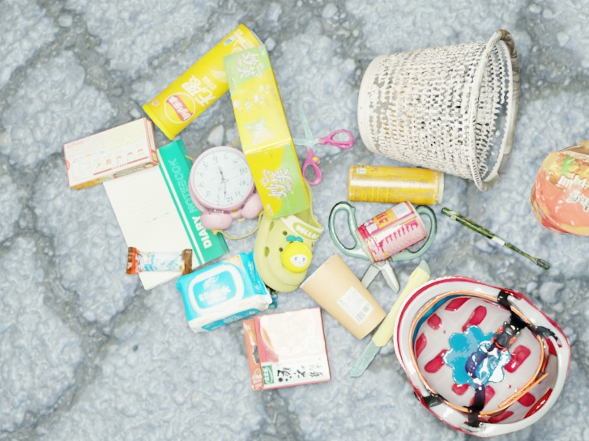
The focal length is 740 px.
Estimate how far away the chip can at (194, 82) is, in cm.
120.1
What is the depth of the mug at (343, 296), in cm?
113.4
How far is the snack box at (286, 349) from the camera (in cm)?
114.4
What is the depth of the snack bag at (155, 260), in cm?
117.7
